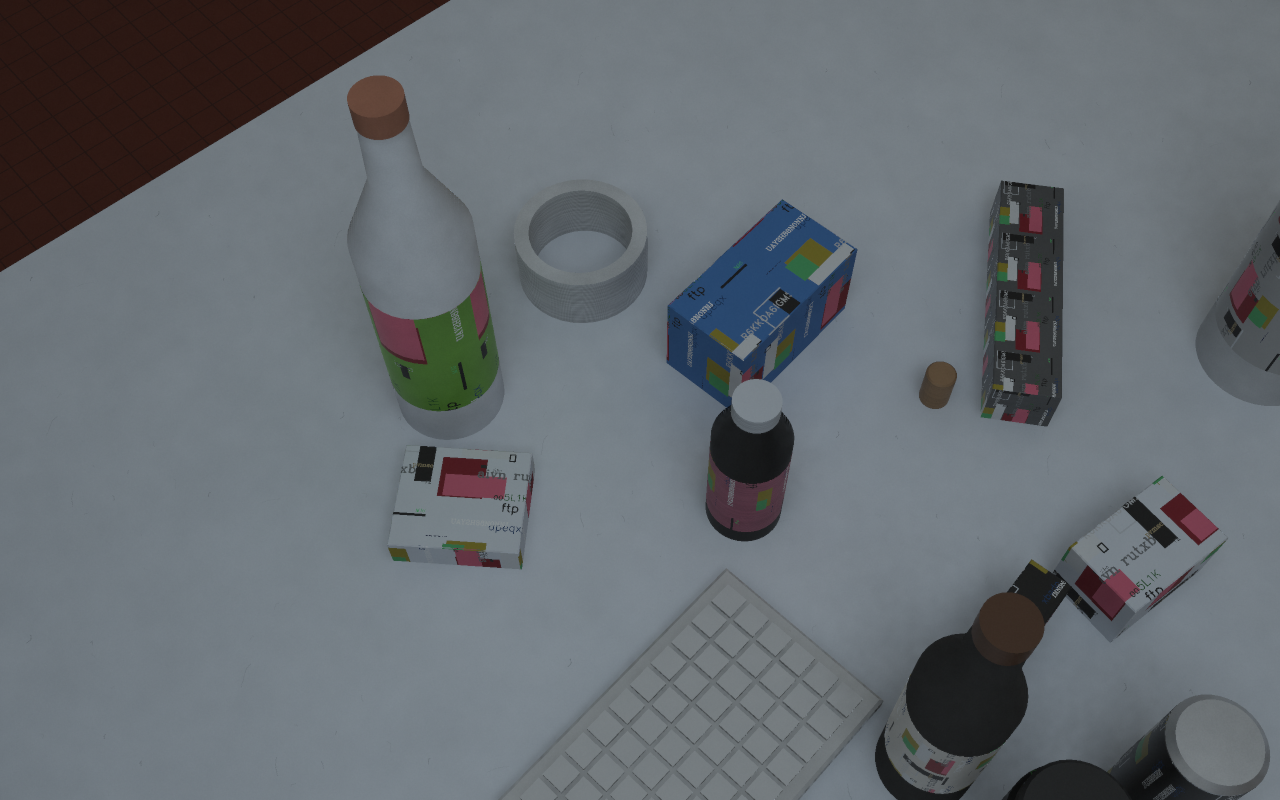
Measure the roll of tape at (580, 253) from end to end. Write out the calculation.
Actual size ≈ 10.9 cm
Endpoints: (580, 179), (580, 322)
Apparent size = 322 - 179 = 143 px
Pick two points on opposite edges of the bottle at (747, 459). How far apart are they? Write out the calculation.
Actual size ≈ 4.9 cm
Endpoints: (709, 456), (789, 464)
Apparent size = sqrt((789 - 709)^2 + (464 - 456)^2) = 80 px
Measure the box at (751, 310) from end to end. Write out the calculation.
Actual size ≈ 14.3 cm
Endpoints: (686, 376), (830, 232)
Apparent size = sqrt((830 - 686)^2 + (376 - 232)^2) = 204 px
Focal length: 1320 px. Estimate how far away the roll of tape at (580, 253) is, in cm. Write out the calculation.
Depth = focal length * actual size / apparent size = 1320 * 10.9 / 143 = 100.6 cm
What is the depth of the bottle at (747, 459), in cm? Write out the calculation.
Depth = focal length * actual size / apparent size = 1320 * 4.9 / 80 = 80.9 cm
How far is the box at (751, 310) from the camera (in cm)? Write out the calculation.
Depth = focal length * actual size / apparent size = 1320 * 14.3 / 204 = 92.5 cm
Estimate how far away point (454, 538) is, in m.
0.859
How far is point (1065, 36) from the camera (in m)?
1.125
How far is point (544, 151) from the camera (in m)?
1.064
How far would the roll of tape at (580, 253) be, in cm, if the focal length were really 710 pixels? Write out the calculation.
Depth = focal length * actual size / apparent size = 710 * 10.9 / 143 = 54.1 cm
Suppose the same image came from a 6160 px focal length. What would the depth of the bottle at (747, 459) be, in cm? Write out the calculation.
Depth = focal length * actual size / apparent size = 6160 * 4.9 / 80 = 377.3 cm
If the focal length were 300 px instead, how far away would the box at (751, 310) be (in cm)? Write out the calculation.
Depth = focal length * actual size / apparent size = 300 * 14.3 / 204 = 21.0 cm
